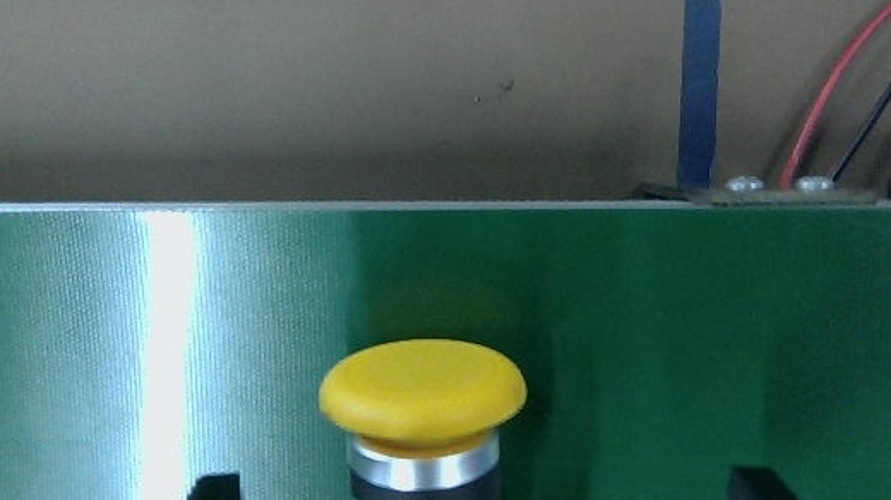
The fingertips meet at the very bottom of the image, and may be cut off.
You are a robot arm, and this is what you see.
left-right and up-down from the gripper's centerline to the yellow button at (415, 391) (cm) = left by 1.3, up by 2.1
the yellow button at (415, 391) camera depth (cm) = 15.5
